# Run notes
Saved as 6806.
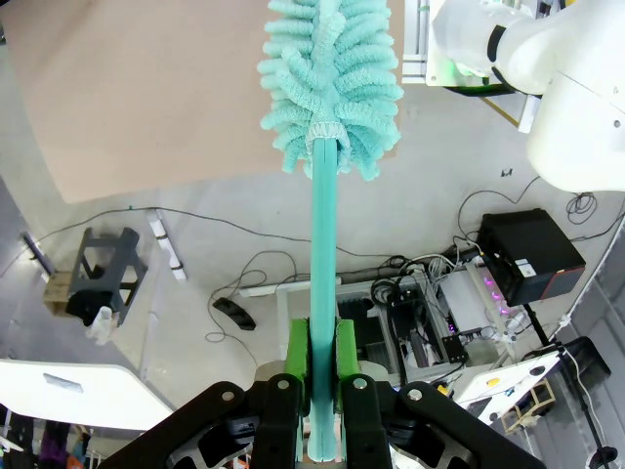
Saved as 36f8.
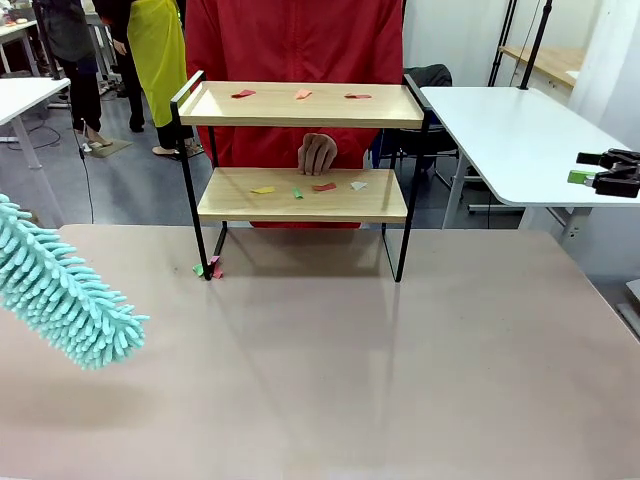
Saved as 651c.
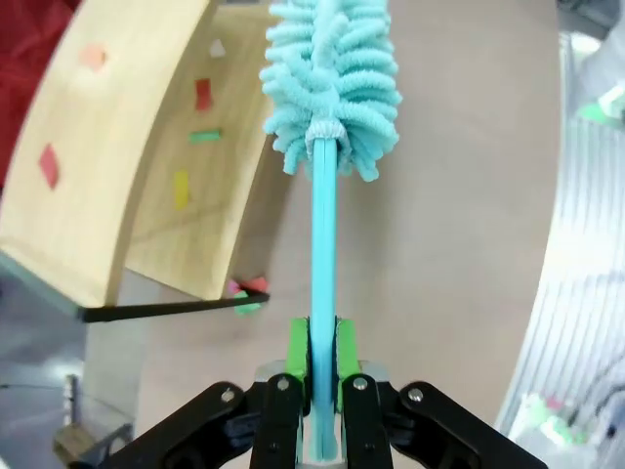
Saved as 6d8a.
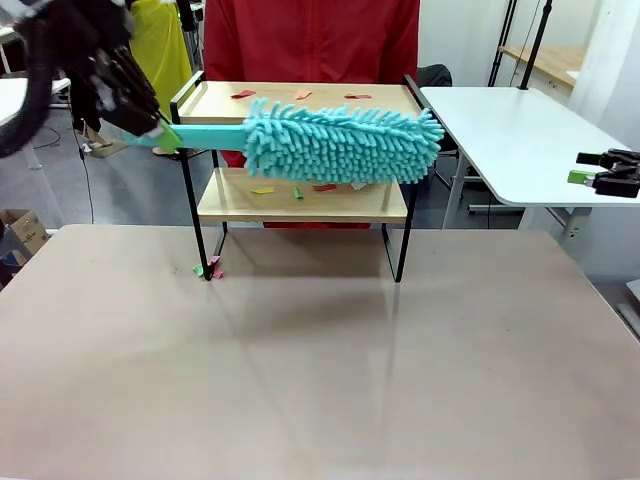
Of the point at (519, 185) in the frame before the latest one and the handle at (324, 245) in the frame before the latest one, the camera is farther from the point at (519, 185) in the frame before the latest one.
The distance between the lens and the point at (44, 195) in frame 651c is 23.7 cm.
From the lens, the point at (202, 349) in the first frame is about 244.3 cm away.
